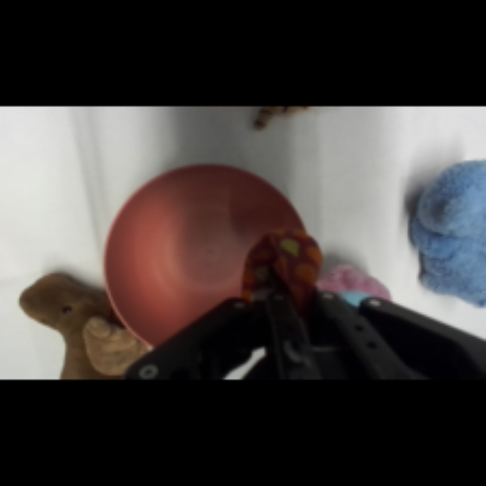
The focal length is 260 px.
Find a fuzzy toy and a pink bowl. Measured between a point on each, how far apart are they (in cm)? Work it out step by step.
Fuzzy toy: pixel (448, 228), depth: about 23.4 cm
Pink bowl: pixel (178, 248), depth: about 27.1 cm
Difference in the image plane: about 25.0 cm
Depth difference = 27.1 - 23.4 = 3.7 cm
Distance = sqrt(difference in the image plane^2 + depth difference^2) = sqrt(25.0^2 + 3.7^2) = 25.3 cm
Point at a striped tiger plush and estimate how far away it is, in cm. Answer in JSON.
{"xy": [263, 120], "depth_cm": 24.8}
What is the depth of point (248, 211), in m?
0.26
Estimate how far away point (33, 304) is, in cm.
23.2
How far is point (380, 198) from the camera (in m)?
0.28
